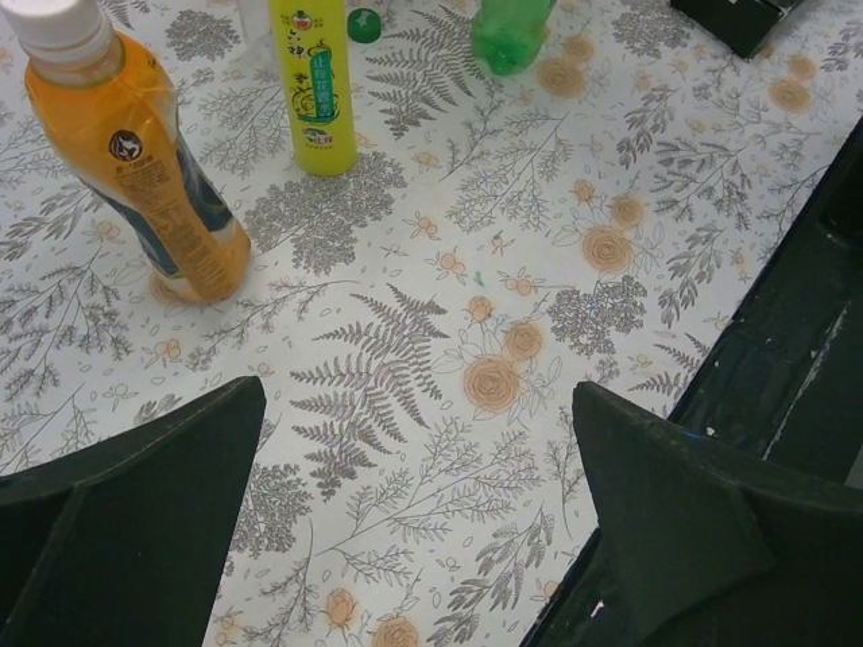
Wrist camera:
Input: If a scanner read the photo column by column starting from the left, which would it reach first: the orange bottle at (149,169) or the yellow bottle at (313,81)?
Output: The orange bottle
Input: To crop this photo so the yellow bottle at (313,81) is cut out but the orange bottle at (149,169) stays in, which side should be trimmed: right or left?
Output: Right
